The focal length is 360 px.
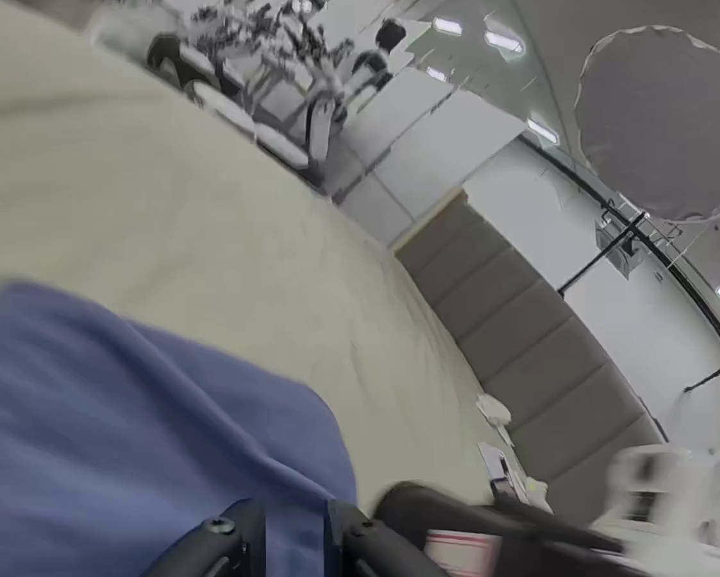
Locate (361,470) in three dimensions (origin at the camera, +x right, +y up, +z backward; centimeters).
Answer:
(0.6, -16.7, -30.9)

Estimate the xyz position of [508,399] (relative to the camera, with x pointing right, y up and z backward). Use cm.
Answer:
(41.8, -29.0, -93.3)

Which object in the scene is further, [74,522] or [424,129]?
[424,129]

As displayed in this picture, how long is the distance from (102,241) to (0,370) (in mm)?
153

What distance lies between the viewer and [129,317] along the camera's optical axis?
21.1 cm

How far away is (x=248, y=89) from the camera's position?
4.221 m

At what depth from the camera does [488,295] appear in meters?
1.114

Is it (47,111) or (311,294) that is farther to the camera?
(311,294)

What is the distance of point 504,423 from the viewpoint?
854 mm

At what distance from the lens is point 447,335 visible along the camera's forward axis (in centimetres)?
109.8

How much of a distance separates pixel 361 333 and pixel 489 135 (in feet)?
9.370

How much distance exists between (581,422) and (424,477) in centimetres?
63.5

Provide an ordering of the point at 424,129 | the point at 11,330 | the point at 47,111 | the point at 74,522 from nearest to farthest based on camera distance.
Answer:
the point at 74,522 → the point at 11,330 → the point at 47,111 → the point at 424,129

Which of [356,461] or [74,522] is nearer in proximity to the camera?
[74,522]

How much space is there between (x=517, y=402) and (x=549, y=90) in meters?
9.122

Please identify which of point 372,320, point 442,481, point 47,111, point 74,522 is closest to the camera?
point 74,522

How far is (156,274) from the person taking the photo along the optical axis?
0.875ft

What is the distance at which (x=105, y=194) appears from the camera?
279mm

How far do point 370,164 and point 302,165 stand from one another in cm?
125.9

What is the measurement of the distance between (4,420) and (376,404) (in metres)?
0.383

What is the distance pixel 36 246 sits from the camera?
0.584 ft

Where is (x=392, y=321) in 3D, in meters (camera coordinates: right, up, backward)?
(0.065, -0.065, -0.733)

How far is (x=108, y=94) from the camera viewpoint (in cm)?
45.2
